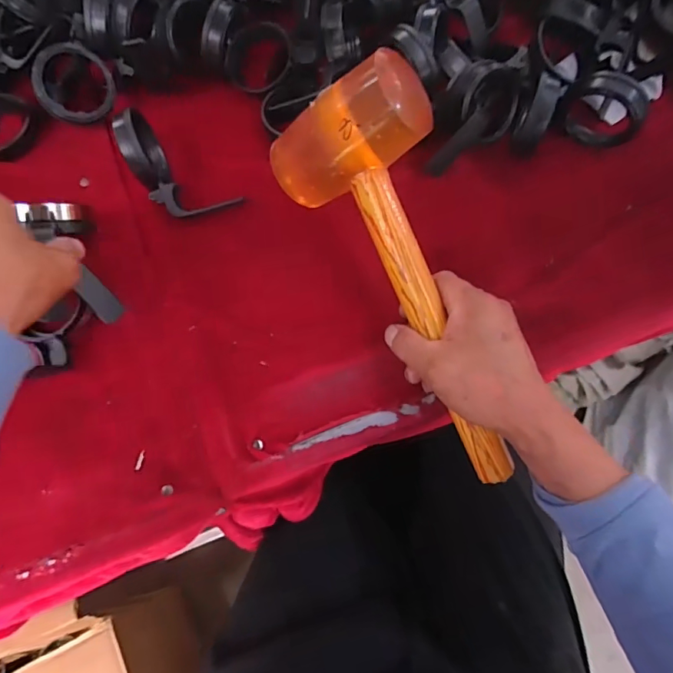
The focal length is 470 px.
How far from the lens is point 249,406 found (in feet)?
1.312

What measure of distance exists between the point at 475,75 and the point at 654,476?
857mm

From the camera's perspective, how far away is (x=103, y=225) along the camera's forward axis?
1.518 ft

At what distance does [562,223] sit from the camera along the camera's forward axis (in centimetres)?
44.6

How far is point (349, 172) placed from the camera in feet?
1.169

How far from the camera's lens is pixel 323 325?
412 mm

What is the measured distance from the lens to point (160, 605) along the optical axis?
0.846m

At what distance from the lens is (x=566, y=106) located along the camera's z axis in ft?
1.522

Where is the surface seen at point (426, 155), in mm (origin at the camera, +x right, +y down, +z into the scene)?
(88, -177, 465)

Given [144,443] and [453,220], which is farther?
[453,220]

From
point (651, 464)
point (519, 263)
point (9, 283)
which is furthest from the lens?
point (651, 464)

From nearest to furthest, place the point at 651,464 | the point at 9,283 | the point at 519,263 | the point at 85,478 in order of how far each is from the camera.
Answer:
the point at 9,283, the point at 85,478, the point at 519,263, the point at 651,464

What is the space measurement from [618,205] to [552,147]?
3.37 inches

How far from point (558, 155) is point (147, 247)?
412mm

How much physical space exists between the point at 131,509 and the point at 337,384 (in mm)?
194

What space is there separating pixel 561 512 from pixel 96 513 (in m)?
0.352

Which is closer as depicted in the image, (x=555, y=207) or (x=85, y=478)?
(x=85, y=478)

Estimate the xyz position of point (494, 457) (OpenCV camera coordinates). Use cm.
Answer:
(12.3, 9.4, 36.9)

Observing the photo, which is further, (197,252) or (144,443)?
(197,252)

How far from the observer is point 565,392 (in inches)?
36.92

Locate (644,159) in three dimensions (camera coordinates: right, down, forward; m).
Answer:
(0.310, -0.178, 0.478)

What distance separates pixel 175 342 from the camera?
415 mm

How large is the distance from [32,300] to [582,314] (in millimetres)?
420
